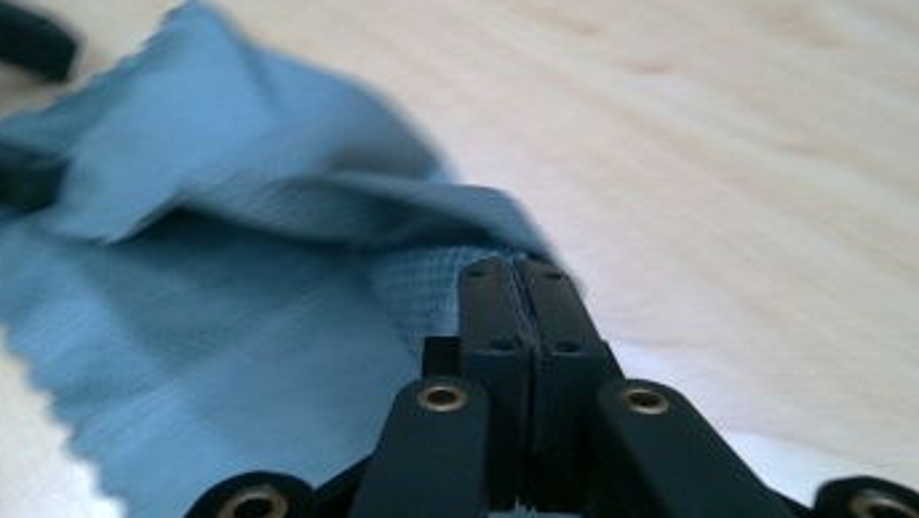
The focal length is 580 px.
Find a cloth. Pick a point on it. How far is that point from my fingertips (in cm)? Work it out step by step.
Where the fingertips would meet: at (507, 321), depth: about 11.2 cm
Cloth: at (220, 295), depth: about 17.4 cm
Forward = object depth - fingertip depth = 17.4 - 11.2 = 6.2 cm
Right of the fingertips: about -8.1 cm
Down from the fingertips: about -0.4 cm
Total distance = sqrt(forward^2 + right^2 + down^2) = sqrt(6.2^2 + (-8.1)^2 + (-0.4)^2) = 10.2 cm
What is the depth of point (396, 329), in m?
0.17
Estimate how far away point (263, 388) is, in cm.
16.3
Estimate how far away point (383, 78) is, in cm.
22.3
